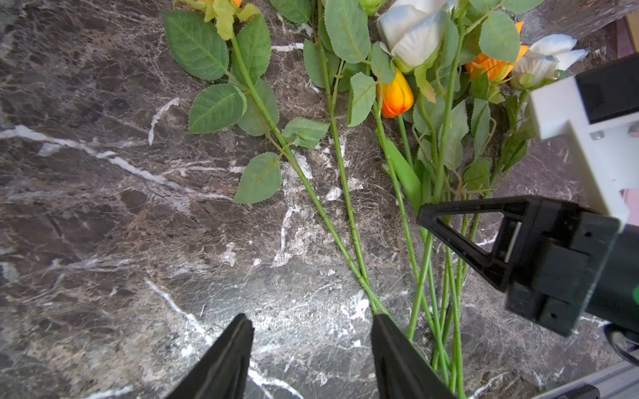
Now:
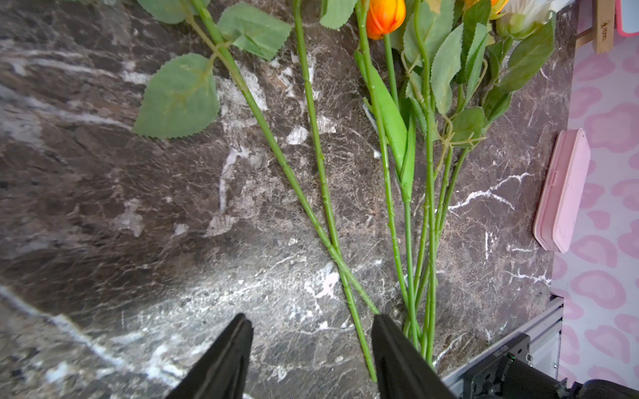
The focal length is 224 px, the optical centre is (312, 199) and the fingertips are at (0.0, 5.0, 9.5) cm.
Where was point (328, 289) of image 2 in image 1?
[360, 313]
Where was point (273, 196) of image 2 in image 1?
[316, 238]
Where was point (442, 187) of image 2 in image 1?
[464, 226]
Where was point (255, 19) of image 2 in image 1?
[305, 126]
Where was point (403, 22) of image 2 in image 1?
[411, 107]
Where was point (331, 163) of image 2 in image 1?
[360, 212]
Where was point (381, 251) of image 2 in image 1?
[407, 283]
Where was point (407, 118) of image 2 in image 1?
[421, 174]
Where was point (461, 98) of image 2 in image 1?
[474, 151]
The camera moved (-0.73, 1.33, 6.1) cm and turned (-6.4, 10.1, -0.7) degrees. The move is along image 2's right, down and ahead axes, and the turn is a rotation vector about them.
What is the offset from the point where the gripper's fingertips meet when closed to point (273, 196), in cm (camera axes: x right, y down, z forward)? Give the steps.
Same point in image 1: (316, 238)
Lens distortion: small, but non-square pixels can throw off triangulation
Depth: about 15.8 cm
Right of the camera = (x - centre x) * depth / focal length = (273 - 312) * 15.8 / 224 = -2.8 cm
Down from the camera = (y - centre y) * depth / focal length = (196 - 199) * 15.8 / 224 = -0.2 cm
From the fingertips = (right, down, depth) - fingertips = (-2.8, -0.2, 15.8) - (0.0, 5.0, 9.5) = (-2.8, -5.2, 6.3) cm
Between the fingers? no
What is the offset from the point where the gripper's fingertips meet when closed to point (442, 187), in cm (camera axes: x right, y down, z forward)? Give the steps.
Same point in image 1: (464, 226)
Lens distortion: small
Without the rotation = (464, 226) rotated by (6.4, -10.1, 0.7) degrees = (411, 201)
Parallax in x = 411 - 442 = -31 px
Pixels from centre = 411 - 312 = 99 px
Depth = (focal length * move right - pixels from centre * move ahead) / parallax = (224 * (-0.73) - 99 * 6.1) / (-31) = (-163.52 - 603.9) / (-31) = -767.42 / (-31) = 24.8 cm
Right of the camera = (x - centre x) * depth / focal length = (442 - 312) * 24.8 / 224 = 14.4 cm
Down from the camera = (y - centre y) * depth / focal length = (187 - 199) * 24.8 / 224 = -1.3 cm
From the fingertips = (right, down, depth) - fingertips = (14.4, -1.3, 24.8) - (0.0, 5.0, 9.5) = (14.4, -6.3, 15.3) cm
Between the fingers? no
